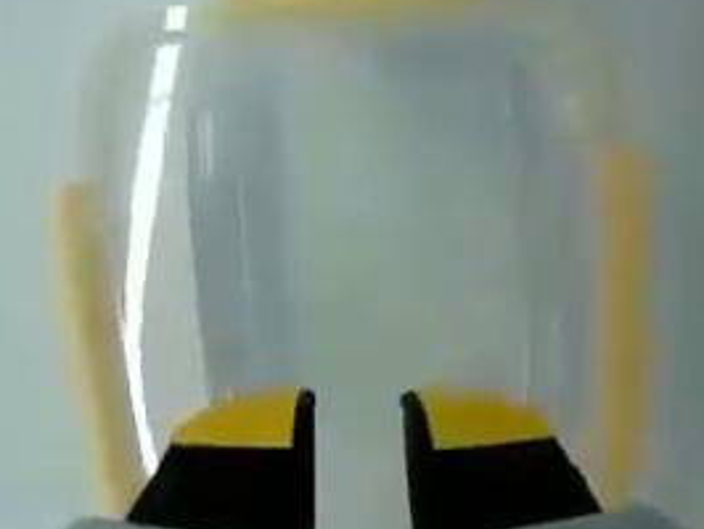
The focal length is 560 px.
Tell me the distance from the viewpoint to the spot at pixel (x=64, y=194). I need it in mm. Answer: 208
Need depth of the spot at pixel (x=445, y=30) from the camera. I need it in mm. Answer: 192
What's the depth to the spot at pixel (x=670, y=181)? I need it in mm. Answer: 199
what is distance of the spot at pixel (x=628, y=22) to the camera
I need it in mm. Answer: 189
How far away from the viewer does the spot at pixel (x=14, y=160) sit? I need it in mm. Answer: 207
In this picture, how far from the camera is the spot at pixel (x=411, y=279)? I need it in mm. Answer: 208
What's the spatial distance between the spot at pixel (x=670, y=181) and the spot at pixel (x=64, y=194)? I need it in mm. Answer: 247
